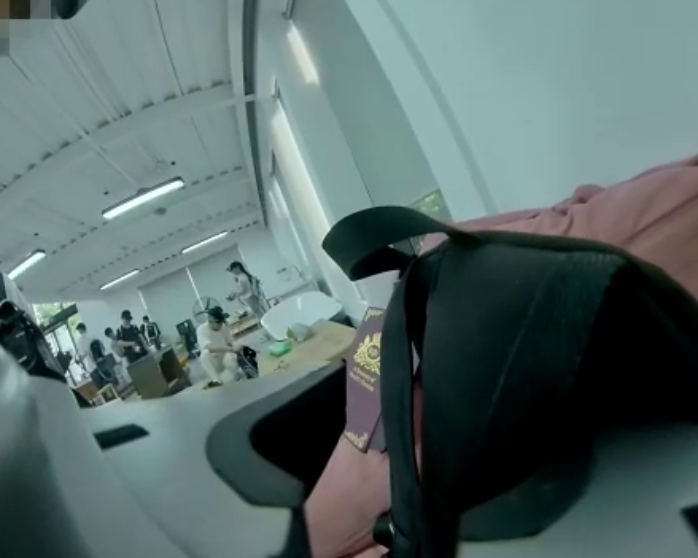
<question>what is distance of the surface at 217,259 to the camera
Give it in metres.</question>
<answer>roughly 4.65 m</answer>
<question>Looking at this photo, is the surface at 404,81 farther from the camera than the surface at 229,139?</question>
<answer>no</answer>
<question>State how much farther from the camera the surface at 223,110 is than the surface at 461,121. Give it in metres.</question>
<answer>roughly 1.98 m</answer>
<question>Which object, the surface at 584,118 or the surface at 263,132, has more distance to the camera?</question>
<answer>the surface at 263,132</answer>
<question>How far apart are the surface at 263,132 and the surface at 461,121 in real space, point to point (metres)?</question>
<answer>roughly 3.13 m</answer>
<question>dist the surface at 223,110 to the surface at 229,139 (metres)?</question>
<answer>roughly 0.66 m</answer>
